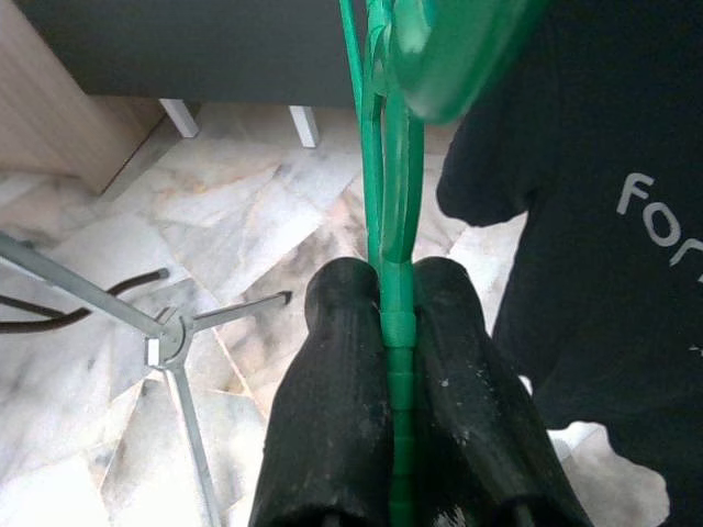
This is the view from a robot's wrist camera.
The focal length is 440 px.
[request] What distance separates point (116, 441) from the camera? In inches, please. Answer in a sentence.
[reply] The depth is 32.9 inches.
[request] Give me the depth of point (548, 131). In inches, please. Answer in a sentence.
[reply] I'd estimate 10.8 inches.
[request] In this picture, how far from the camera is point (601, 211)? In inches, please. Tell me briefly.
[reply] 11.1 inches or so.
